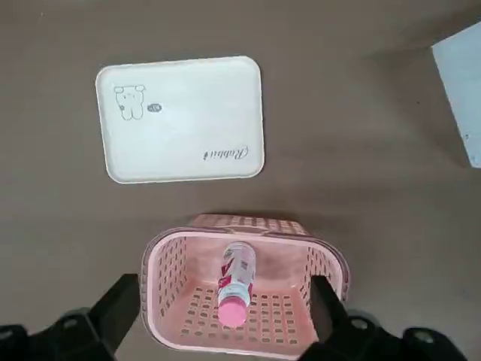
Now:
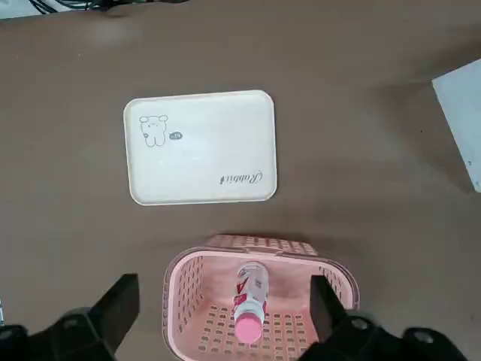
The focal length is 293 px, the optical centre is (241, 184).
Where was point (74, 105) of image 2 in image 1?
[39, 73]
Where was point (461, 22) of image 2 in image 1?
out of view
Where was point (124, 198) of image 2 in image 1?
[100, 175]
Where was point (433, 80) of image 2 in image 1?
[432, 46]
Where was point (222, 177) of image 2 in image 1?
[206, 153]
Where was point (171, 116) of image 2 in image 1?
[149, 86]
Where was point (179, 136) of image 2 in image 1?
[159, 108]
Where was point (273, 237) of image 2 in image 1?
[260, 215]
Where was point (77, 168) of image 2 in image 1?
[46, 143]
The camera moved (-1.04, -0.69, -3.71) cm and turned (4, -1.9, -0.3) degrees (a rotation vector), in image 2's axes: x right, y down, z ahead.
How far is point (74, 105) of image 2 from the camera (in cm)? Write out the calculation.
Match in image 1: (39, 73)
Lens distortion: small
Without the rotation = (39, 73) rotated by (-4, 1.9, 0.3) degrees = (58, 97)
Disparity in x = 58 - 74 = -16 px
Pixels from centre = 58 - 241 = -183 px
Depth = (focal length × move right - pixels from centre × move ahead) / disparity = (293 × (-1.04) - (-183) × (-3.71)) / (-16) = (-304.72 - 678.93) / (-16) = -983.65 / (-16) = 61.5 cm
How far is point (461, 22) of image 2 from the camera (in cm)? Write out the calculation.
Match in image 1: out of view, so can't triangulate
Depth ≈ 54.4 cm
